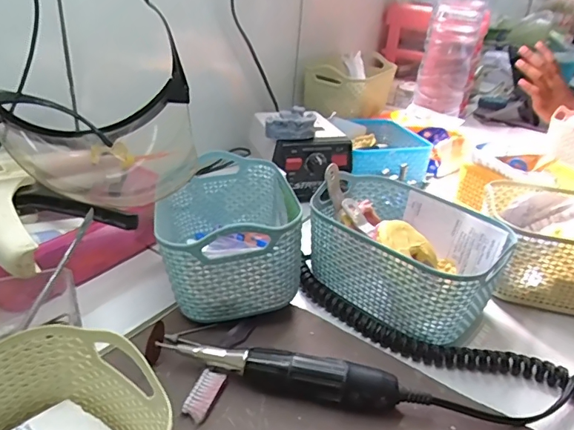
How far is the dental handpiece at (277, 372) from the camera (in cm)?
33.4
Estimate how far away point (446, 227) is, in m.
0.392
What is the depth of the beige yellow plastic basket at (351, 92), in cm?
80.9
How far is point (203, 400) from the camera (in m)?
0.315
